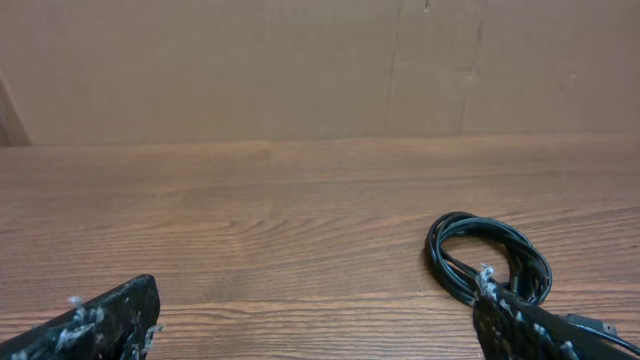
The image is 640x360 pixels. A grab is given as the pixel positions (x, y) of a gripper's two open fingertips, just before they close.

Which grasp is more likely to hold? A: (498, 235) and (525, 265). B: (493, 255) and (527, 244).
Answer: B

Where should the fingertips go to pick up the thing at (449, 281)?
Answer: [[424, 231], [484, 289]]

